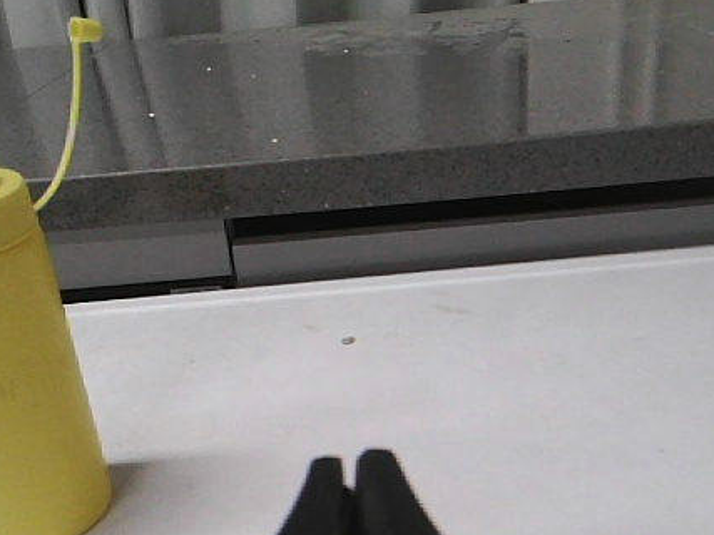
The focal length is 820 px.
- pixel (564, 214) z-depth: 604 mm
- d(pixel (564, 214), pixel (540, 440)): 235 mm
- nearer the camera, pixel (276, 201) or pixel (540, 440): pixel (540, 440)
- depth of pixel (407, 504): 97 mm
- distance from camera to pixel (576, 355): 483 mm
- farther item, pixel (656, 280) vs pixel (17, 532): pixel (656, 280)
